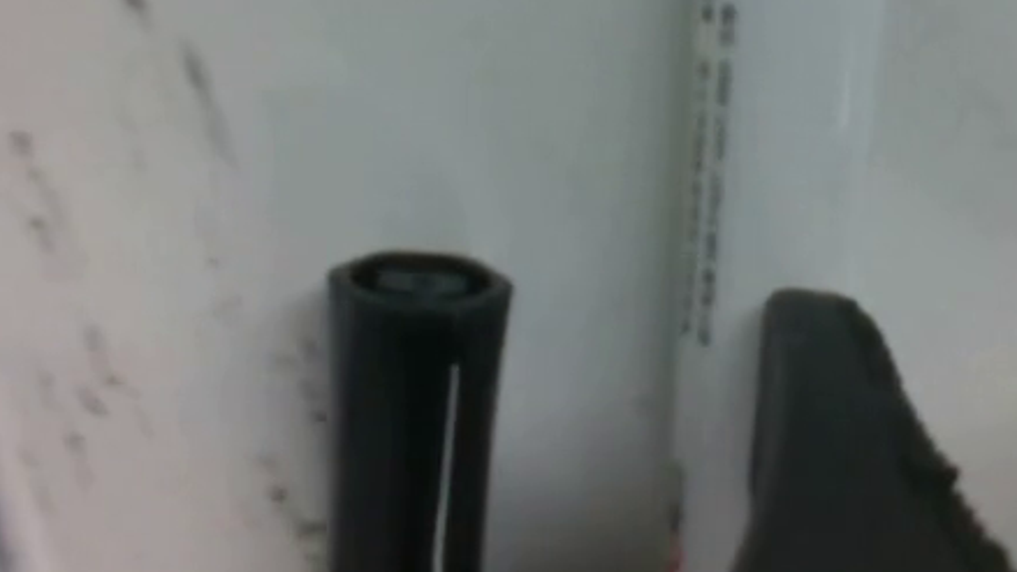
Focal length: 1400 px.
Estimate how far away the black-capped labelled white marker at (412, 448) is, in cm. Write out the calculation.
True size ≈ 1.4 cm
Edge pixels: (332, 448), (489, 448)
Apparent size = 489 - 332 = 157 px
Depth = focal length * true size / apparent size = 1400 * 1.4 / 157 = 12.5 cm
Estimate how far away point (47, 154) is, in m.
0.130
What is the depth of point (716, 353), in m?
0.126
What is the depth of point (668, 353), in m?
0.134
